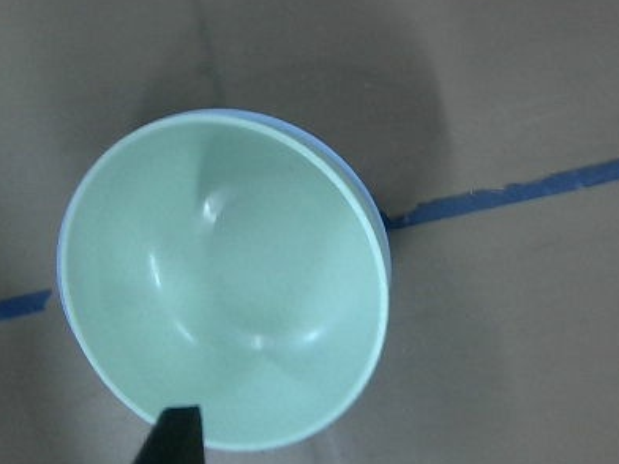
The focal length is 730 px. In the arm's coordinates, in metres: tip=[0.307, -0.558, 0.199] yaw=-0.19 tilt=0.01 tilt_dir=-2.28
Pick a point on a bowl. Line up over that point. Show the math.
Bowl: at (223, 258)
Going straight down, the gripper lands at: (397, 236)
Gap right in the picture ≈ -0.083 m
Gap up in the picture ≈ -0.008 m
Picture right, in the arm's axes = (cos(yaw), sin(yaw)) = (cos(-0.19), sin(-0.19)) = (0.982, -0.189)
Picture up, in the arm's axes = (-sin(yaw), cos(yaw)) = (0.189, 0.982)
Move = gap right * picture right + gap up * picture up = -0.083 * (0.982, -0.189) + (-0.008) * (0.189, 0.982) = (-0.083, 0.008) m
New position = tip + move = (0.307, -0.558) + (-0.083, 0.008) = (0.224, -0.550) m
Distance to move = sqrt((-0.083)^2 + 0.008^2) = 0.083 m
Already lined up (within 0.02 m)? 0.083 >= 0.02, so no
